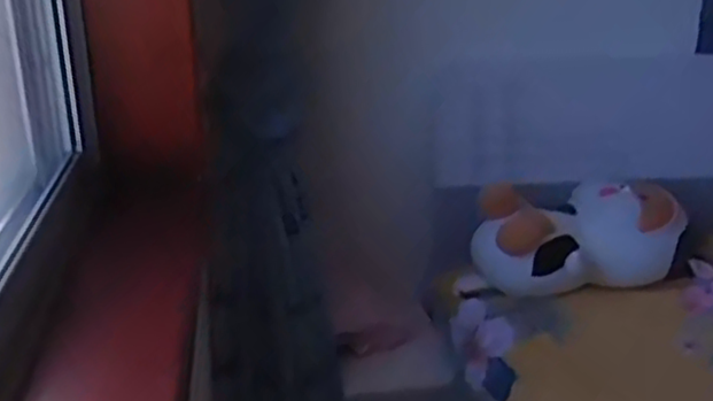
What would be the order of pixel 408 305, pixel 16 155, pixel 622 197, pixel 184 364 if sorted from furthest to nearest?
pixel 408 305, pixel 622 197, pixel 16 155, pixel 184 364

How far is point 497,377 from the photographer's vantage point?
147.4 cm

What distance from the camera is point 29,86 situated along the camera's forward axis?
103.5 centimetres

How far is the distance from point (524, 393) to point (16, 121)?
0.95m

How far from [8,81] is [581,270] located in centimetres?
100.6

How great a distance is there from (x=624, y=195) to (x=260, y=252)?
666 millimetres

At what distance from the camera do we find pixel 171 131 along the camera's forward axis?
1.16 metres

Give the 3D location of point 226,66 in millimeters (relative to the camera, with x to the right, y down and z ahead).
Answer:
(-208, -215, 1305)

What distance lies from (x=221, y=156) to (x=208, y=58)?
0.16m

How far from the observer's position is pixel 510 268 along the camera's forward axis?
154.2 centimetres

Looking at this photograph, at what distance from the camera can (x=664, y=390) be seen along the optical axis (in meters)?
1.42

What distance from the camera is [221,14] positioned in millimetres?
1240

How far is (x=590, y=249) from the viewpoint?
5.141 feet

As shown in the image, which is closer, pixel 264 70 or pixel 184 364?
pixel 184 364

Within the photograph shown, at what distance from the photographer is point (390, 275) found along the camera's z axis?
180.1 centimetres

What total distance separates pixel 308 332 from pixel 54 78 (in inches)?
26.72

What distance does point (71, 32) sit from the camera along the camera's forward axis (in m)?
1.02

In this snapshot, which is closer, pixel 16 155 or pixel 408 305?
pixel 16 155

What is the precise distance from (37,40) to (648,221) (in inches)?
42.87

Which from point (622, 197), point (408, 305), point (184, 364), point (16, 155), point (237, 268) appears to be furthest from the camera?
point (408, 305)

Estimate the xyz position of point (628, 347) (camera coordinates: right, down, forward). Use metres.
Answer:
(0.483, 0.261, 1.446)

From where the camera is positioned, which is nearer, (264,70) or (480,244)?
(264,70)

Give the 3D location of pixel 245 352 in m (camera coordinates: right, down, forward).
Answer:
(-0.197, 0.268, 1.444)
